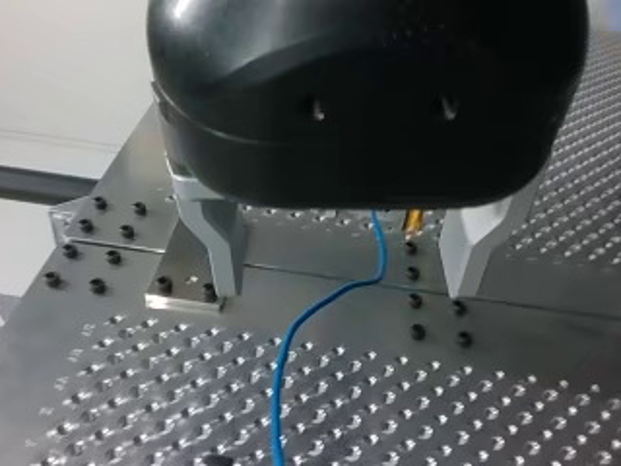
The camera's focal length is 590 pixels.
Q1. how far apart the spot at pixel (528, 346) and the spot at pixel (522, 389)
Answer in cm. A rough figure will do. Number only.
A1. 4

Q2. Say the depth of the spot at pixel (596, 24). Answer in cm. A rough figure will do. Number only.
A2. 102

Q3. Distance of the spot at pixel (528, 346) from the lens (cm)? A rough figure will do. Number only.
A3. 39

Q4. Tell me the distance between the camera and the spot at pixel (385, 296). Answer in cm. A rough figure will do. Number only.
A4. 41

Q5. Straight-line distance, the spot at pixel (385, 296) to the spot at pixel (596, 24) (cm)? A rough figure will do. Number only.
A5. 84

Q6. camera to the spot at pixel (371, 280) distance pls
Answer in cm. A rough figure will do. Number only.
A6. 42

